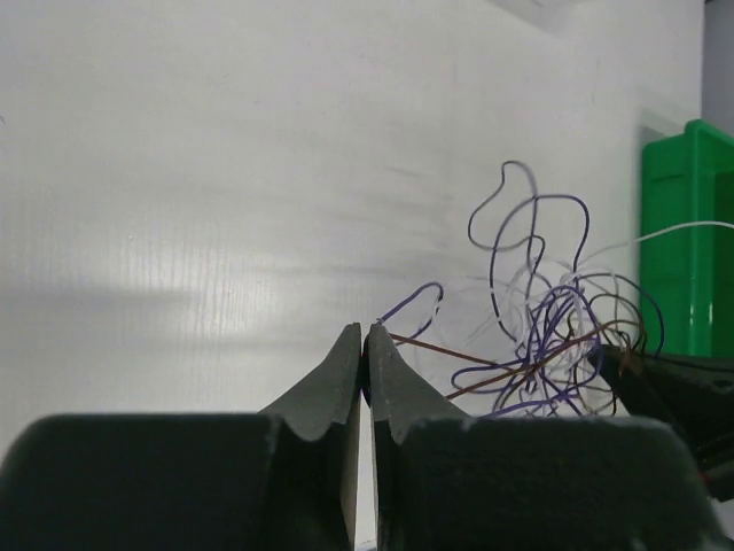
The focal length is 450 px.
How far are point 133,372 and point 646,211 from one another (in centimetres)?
59.2

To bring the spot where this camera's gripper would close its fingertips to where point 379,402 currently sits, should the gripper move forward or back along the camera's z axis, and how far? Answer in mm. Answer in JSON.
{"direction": "back", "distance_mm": 66}

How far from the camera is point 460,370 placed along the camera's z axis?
0.380 metres

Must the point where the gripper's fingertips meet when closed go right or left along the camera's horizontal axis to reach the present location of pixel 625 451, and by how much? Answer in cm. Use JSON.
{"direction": "right", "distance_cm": 2.0}

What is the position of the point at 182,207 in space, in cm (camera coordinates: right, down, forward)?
(-9.9, -4.7, 26.1)

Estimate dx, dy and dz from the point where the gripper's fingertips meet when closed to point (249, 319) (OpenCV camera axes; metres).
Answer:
(-0.063, 0.003, 0.133)

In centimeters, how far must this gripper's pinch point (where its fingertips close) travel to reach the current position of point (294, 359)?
15.7

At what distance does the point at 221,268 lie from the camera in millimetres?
273

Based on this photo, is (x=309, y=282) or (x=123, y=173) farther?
(x=309, y=282)

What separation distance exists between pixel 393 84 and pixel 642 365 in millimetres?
266

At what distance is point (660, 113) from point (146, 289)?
0.676 metres

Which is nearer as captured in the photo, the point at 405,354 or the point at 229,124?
the point at 229,124

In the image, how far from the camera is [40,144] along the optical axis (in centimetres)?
22.6

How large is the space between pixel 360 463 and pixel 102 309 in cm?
19.7

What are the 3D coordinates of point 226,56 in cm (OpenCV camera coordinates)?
(-7.7, -14.3, 27.5)

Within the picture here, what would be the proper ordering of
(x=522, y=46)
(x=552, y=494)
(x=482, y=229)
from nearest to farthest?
(x=552, y=494)
(x=482, y=229)
(x=522, y=46)

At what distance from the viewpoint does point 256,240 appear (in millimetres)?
285

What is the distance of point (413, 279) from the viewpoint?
35.2 centimetres

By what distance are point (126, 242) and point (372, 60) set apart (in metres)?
0.219

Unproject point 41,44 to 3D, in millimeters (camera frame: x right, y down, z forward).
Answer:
(-155, -123, 226)

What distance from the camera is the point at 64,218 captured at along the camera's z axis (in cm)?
23.1

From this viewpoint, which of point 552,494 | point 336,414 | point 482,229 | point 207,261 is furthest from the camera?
point 482,229

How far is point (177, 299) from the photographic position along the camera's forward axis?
0.260 m

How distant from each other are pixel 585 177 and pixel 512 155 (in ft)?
0.418

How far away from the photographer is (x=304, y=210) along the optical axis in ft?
0.992

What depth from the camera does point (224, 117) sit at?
27.4 centimetres

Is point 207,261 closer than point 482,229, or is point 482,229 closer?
point 207,261
